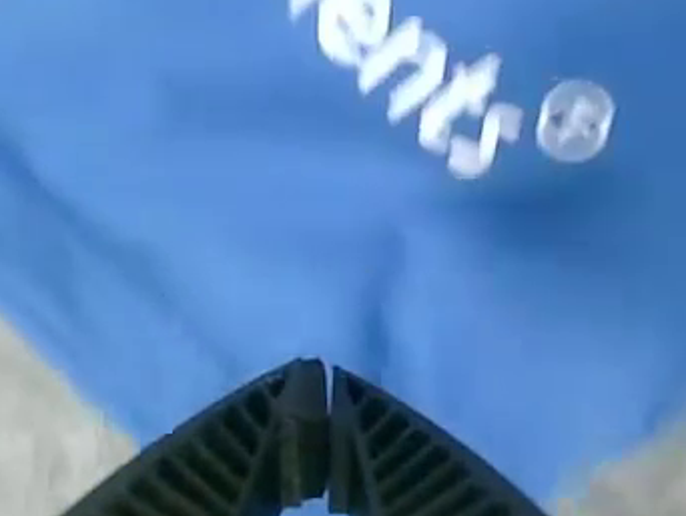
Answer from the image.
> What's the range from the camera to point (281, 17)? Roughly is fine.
17 centimeters
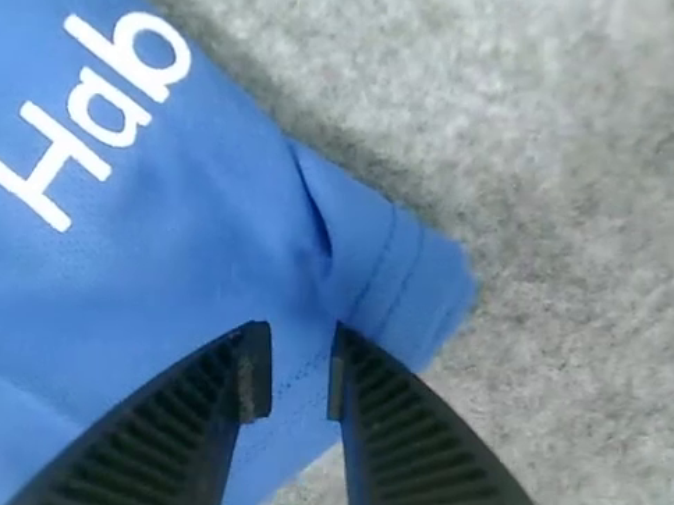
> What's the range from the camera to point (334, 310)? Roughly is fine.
13 centimeters
